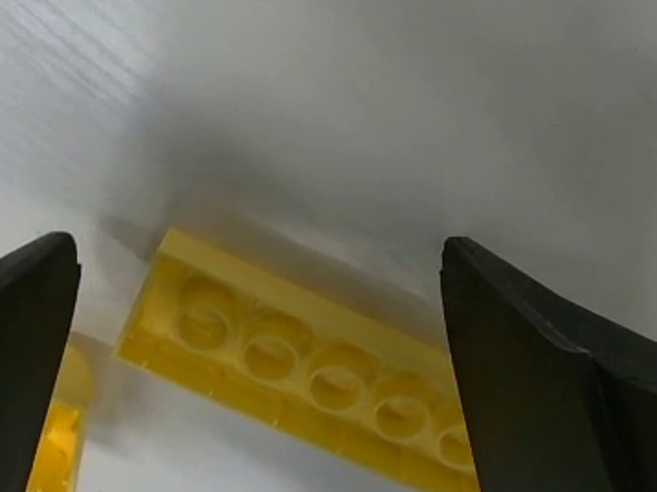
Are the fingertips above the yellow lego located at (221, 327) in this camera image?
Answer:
yes
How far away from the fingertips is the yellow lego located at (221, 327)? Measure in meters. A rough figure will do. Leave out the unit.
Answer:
0.02
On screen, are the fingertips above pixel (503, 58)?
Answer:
no
